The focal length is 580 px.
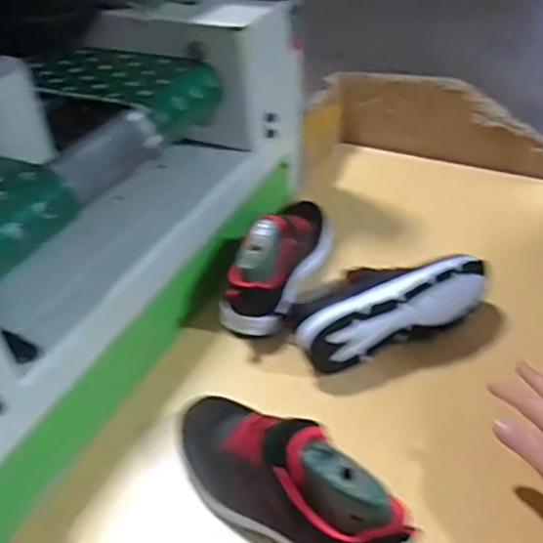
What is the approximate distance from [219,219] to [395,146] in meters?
0.426

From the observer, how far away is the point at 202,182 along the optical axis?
0.737 meters

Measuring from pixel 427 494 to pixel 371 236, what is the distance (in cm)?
38.6

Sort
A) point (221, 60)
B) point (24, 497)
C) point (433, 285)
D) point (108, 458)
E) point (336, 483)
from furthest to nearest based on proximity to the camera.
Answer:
point (221, 60) > point (433, 285) > point (108, 458) > point (24, 497) > point (336, 483)

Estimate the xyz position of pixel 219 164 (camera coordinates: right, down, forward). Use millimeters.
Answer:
(-68, -139, 756)

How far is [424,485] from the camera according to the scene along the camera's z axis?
537mm

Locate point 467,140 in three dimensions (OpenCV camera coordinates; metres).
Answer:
(0.330, -0.222, 0.978)

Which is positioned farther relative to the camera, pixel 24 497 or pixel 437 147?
pixel 437 147

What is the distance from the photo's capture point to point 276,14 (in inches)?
28.72

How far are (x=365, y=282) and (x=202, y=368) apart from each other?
8.38 inches

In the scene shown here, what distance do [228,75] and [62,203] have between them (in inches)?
11.77

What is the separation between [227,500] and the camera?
513 mm

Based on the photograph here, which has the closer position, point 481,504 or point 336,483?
point 336,483

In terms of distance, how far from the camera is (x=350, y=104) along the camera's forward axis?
3.356 feet

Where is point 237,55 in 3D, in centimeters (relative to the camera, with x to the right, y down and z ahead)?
(-4.1, -26.2, 70.3)

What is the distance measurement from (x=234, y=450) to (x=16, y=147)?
40.4 centimetres

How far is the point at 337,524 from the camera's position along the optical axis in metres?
0.451

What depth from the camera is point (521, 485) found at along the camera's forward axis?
0.540 m

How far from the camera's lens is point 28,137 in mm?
636

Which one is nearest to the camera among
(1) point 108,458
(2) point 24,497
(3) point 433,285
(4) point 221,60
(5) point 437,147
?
(2) point 24,497

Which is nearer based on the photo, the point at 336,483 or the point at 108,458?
the point at 336,483

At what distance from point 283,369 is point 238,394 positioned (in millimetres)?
61

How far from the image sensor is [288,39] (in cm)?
76.3
